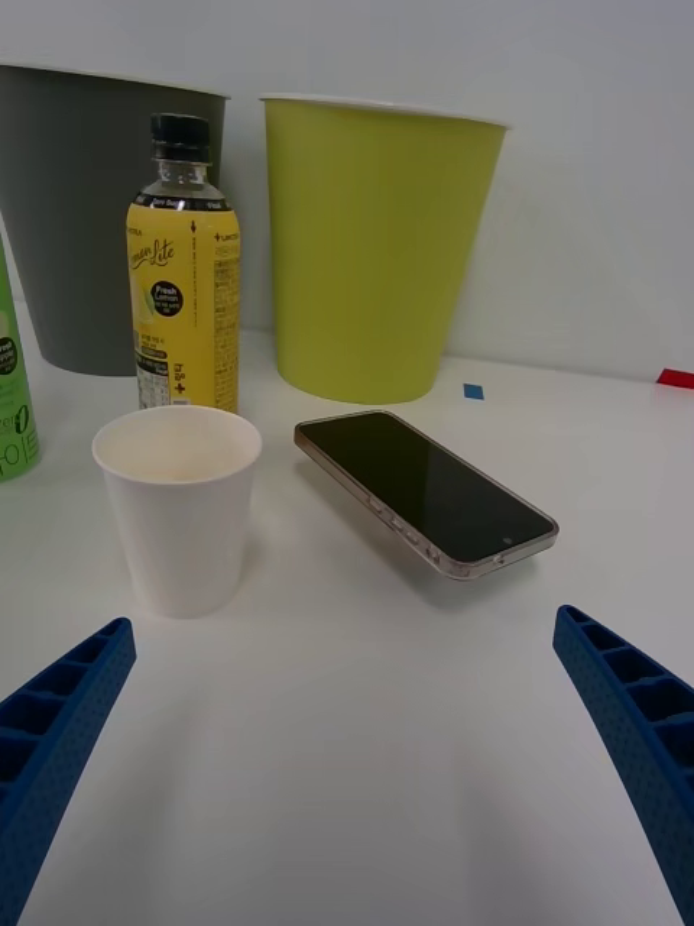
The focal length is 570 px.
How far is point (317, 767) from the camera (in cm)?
21.2
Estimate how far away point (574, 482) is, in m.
0.427
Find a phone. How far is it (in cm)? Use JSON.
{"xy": [448, 512], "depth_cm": 30.2}
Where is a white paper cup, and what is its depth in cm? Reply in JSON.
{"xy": [180, 497], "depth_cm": 22.4}
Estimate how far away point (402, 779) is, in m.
0.211
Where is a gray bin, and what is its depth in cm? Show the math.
Pixel: (71, 168)
Edge pixels: (86, 372), (113, 78)
Span in the image = sqrt((113 - 86)**2 + (372 - 78)**2) = 295 px
Actual span ~ 22.5 cm
Depth = focal length * actual span / span in the image = 570 * 22.5 / 295 = 43.5 cm
